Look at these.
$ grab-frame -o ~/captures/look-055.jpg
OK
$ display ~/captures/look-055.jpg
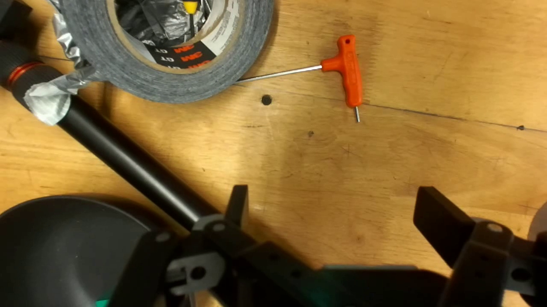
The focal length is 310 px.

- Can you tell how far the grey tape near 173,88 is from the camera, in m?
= 0.215
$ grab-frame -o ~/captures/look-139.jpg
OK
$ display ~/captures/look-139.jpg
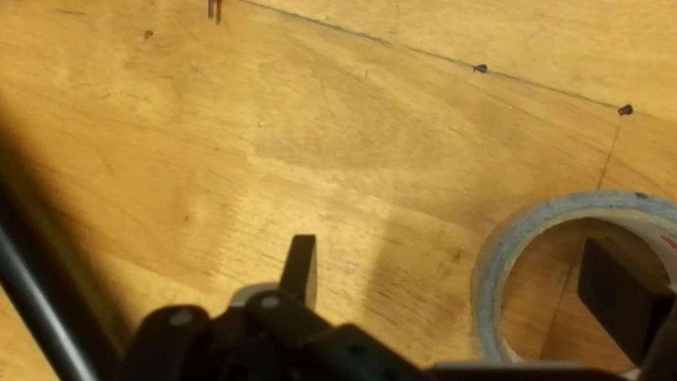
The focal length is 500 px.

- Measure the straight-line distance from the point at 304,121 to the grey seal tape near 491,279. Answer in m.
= 0.125
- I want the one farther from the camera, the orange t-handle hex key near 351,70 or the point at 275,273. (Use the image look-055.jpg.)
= orange t-handle hex key near 351,70
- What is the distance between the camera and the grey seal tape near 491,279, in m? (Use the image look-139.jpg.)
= 0.186
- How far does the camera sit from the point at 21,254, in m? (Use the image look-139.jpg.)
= 0.245
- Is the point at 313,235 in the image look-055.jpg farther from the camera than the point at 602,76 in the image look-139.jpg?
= Yep
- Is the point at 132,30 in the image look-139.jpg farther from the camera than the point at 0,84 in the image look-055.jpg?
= Yep
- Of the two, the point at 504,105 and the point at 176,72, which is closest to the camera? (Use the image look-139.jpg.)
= point at 504,105
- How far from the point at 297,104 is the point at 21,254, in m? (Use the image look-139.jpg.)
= 0.151
